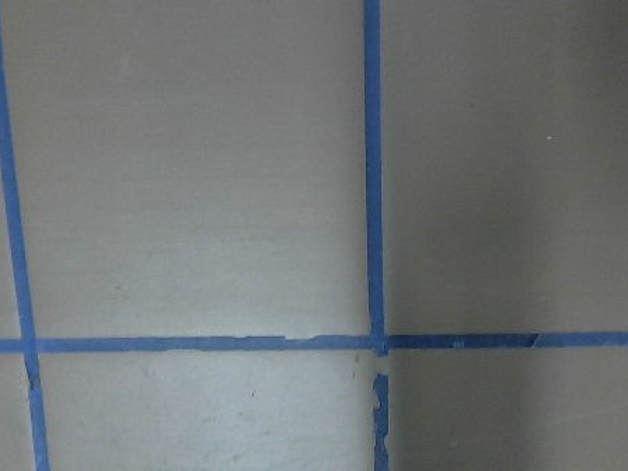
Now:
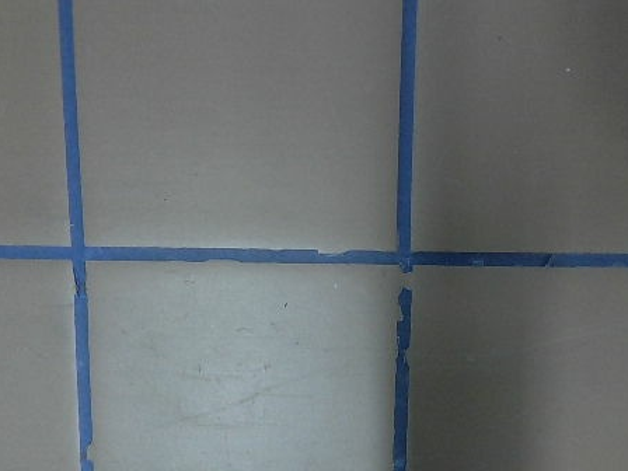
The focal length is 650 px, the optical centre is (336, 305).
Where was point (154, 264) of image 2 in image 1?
[111, 355]
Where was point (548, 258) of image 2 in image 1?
[535, 338]
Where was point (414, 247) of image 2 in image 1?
[388, 330]
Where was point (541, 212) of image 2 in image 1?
[525, 290]
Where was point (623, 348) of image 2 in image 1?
[617, 430]
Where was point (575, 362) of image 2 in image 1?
[566, 446]
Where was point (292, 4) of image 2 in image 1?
[245, 74]
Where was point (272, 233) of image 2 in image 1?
[235, 319]
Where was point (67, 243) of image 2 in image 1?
[17, 335]
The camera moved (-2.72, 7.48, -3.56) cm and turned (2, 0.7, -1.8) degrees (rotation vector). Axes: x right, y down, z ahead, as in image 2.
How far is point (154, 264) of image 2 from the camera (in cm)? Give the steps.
In image 1: (111, 355)
Lens distortion: small
Without the rotation = (111, 355) rotated by (-2, -0.7, 1.8) degrees = (100, 371)
Shift in y = 371 − 264 = 107 px
Pixels from centre = 371 − 305 = 66 px
Depth = (focal length × move down − pixels from centre × move ahead) ÷ shift = (650 × 7.48 − 66 × (-3.56)) ÷ 107 = (4862 − (-234.96)) ÷ 107 = 5096.96 ÷ 107 = 47.6 cm
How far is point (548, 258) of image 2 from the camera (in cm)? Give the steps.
In image 1: (535, 338)
Lens distortion: small
Without the rotation = (535, 338) rotated by (-2, -0.7, 1.8) degrees = (525, 367)
Shift in y = 367 − 258 = 109 px
Pixels from centre = 367 − 305 = 62 px
Depth = (focal length × move down − pixels from centre × move ahead) ÷ shift = (650 × 7.48 − 62 × (-3.56)) ÷ 109 = (4862 − (-220.72)) ÷ 109 = 5082.72 ÷ 109 = 46.6 cm
